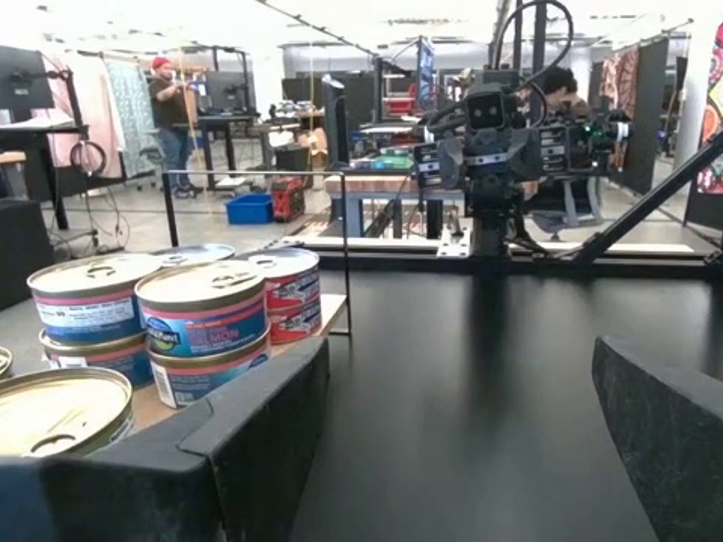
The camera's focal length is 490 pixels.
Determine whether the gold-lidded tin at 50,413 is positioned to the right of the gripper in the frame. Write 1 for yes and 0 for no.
0
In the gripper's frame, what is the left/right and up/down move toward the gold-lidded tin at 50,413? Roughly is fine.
0.19m to the left / 0.09m down
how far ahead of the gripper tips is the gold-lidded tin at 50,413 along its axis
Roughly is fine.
approx. 0.10m
